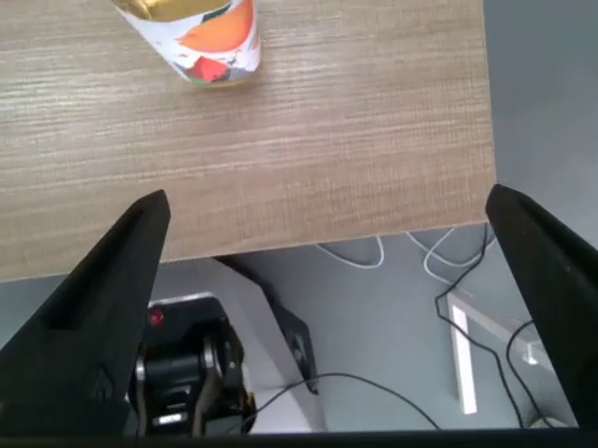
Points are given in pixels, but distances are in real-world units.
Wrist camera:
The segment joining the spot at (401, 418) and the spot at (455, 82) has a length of 101.2 centimetres.
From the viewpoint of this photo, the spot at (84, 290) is 8.4 centimetres away.
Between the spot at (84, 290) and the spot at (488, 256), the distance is 110.6 centimetres.
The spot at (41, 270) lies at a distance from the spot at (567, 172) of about 117.2 centimetres.
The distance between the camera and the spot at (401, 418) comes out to 107.9 centimetres.
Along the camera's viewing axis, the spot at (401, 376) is 106.8 centimetres out.
